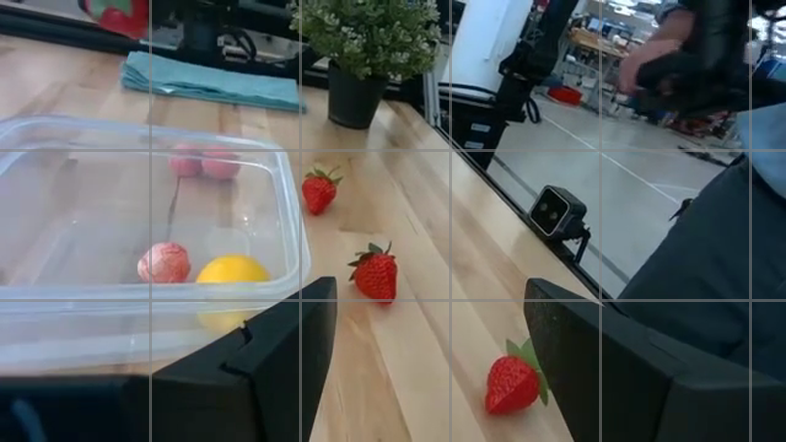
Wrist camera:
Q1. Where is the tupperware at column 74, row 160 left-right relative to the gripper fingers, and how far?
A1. 238 mm to the left

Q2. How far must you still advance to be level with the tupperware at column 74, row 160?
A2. Approximately 179 mm

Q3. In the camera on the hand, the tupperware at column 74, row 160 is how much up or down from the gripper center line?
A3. 4 mm up

